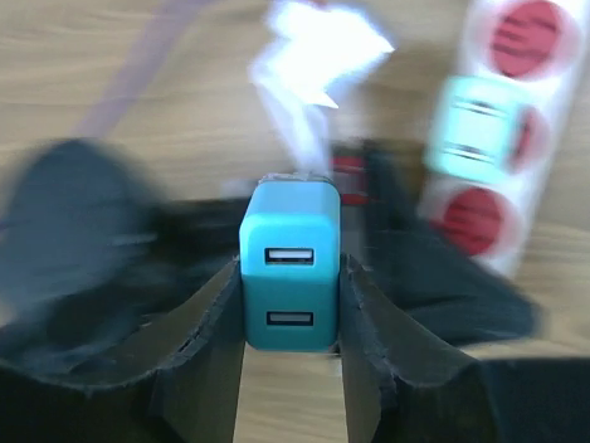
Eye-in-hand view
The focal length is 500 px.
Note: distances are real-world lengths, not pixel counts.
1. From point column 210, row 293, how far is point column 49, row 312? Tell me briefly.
My estimate is 8.5 cm.
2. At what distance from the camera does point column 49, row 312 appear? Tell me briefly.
Its depth is about 17.1 cm.
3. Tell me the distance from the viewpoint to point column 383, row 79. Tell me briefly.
Looks like 28.2 cm.
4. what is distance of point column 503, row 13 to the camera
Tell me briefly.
Looks like 22.8 cm.
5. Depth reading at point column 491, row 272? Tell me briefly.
24.3 cm, roughly.
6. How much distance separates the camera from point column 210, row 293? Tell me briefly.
Somewhere near 11.7 cm.
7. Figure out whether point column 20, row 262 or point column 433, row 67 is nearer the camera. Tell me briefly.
Point column 20, row 262 is nearer.
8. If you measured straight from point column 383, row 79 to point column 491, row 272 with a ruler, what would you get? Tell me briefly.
Somewhere around 12.3 cm.
